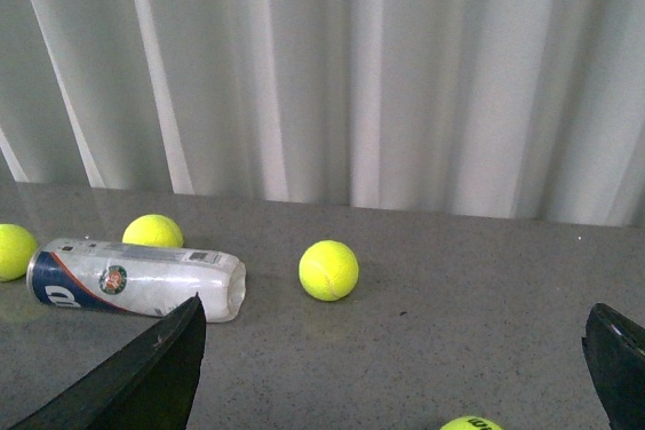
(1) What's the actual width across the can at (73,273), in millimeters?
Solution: 71 millimeters, roughly.
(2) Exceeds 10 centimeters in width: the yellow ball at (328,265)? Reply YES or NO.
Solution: NO
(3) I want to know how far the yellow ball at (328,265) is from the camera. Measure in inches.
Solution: I'd estimate 19.8 inches.
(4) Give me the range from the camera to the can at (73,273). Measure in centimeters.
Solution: 47.3 centimeters, roughly.
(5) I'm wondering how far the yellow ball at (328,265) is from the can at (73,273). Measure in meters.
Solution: Best guess: 0.268 meters.
